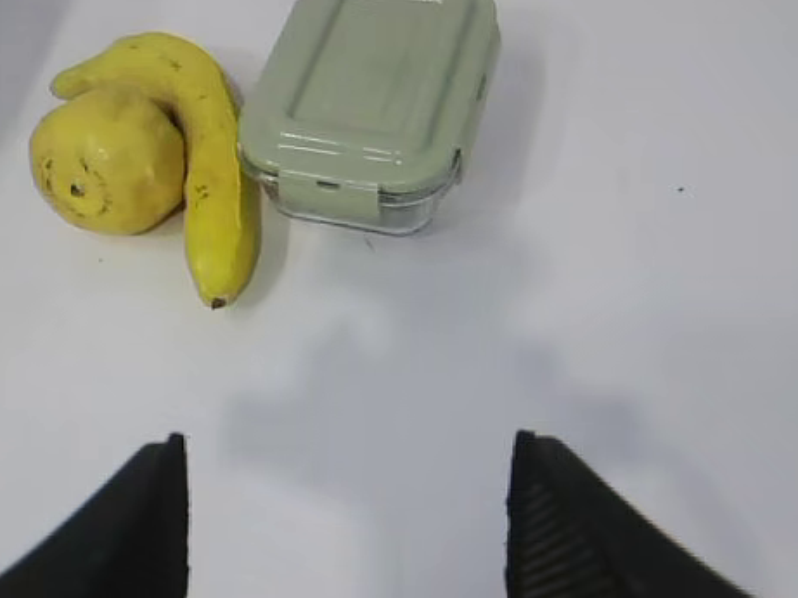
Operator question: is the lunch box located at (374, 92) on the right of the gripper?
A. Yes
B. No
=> A. Yes
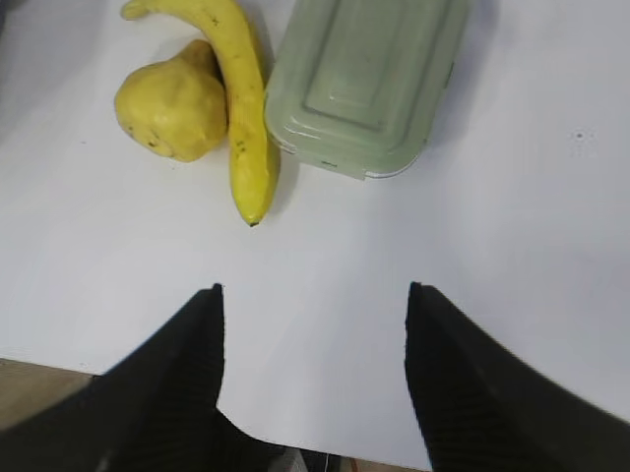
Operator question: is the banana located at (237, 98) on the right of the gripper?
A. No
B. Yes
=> A. No
